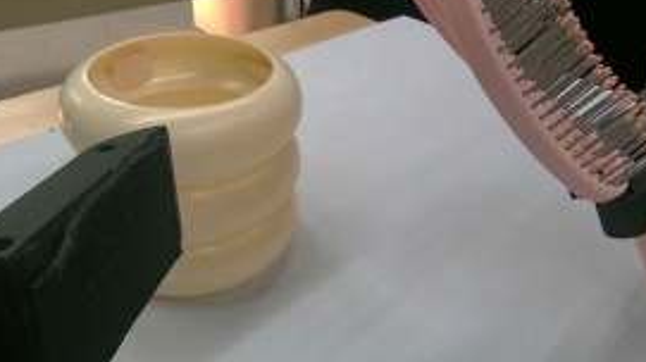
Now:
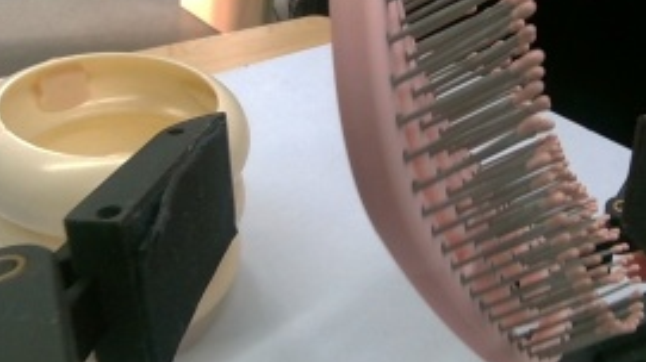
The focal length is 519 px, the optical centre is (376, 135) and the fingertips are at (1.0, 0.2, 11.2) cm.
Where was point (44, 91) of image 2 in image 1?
[115, 72]
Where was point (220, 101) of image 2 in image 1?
[274, 69]
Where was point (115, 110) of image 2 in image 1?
[177, 87]
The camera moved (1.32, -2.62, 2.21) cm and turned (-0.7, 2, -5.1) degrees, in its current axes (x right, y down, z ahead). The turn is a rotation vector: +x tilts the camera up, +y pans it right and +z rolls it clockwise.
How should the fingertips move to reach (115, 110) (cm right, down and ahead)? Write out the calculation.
Same point in image 1: (177, 87)
Lens distortion: small
Corrected for the turn = (177, 87) rotated by (0.7, -2, 5.1) degrees = (161, 61)
Parallax in y = 61 - 110 = -49 px
Pixels from centre = 61 - 135 = -74 px
Depth = (focal length * move down - pixels from centre * move ahead) / parallax = (519 * (-2.62) - (-74) * 2.21) / (-49) = (-1359.78 - (-163.54)) / (-49) = -1196.24 / (-49) = 24.4 cm
Right of the camera = (x - centre x) * depth / focal length = (115 - 376) * 24.4 / 519 = -12.3 cm
Down from the camera = (y - centre y) * depth / focal length = (110 - 135) * 24.4 / 519 = -1.2 cm
From the fingertips = (right, down, depth) - fingertips = (-12.3, -1.2, 24.4) - (1.0, 0.2, 11.2) = (-13.3, -1.4, 13.2) cm
Between the fingers? no
